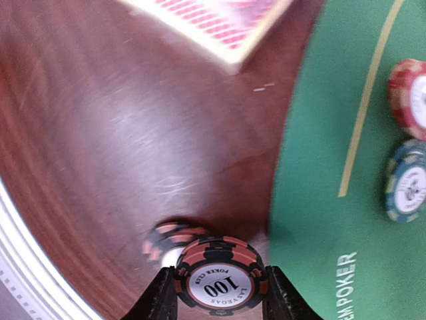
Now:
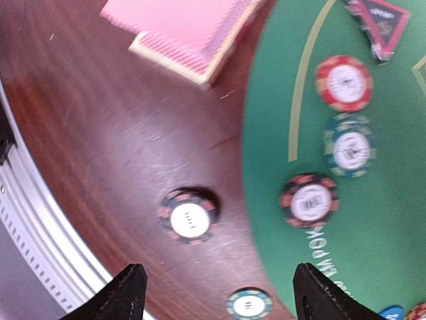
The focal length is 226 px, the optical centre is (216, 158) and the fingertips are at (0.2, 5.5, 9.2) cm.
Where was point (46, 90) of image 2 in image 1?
[4, 58]
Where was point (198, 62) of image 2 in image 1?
[227, 28]
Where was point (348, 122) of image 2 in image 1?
[416, 152]
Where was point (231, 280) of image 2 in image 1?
out of view
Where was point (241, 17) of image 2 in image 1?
out of view
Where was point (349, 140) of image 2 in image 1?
[413, 176]
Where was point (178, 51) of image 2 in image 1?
[194, 6]
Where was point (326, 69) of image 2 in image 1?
[404, 76]
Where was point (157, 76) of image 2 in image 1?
[154, 44]
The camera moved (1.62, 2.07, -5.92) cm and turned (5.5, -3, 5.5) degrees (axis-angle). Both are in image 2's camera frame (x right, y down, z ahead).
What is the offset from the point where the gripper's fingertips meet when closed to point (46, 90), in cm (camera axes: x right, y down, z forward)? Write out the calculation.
In image 1: (4, 58)
Lens distortion: too large to triangulate
Estimated depth ≈ 17.7 cm
Right of the camera ≈ -17.3 cm
Down from the camera ≈ -6.9 cm
From the fingertips = (right, down, depth) − fingertips = (-17.3, -6.9, 17.7) − (0.2, 5.5, 9.2) = (-17.5, -12.4, 8.5) cm
Between the fingers? no
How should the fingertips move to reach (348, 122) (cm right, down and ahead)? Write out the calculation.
In image 1: (416, 152)
Lens distortion: too large to triangulate
Estimated depth ≈ 14.3 cm
Right of the camera ≈ 9.6 cm
Down from the camera ≈ -2.6 cm
From the fingertips = (right, down, depth) − fingertips = (9.6, -2.6, 14.3) − (0.2, 5.5, 9.2) = (9.4, -8.1, 5.1) cm
Between the fingers? no
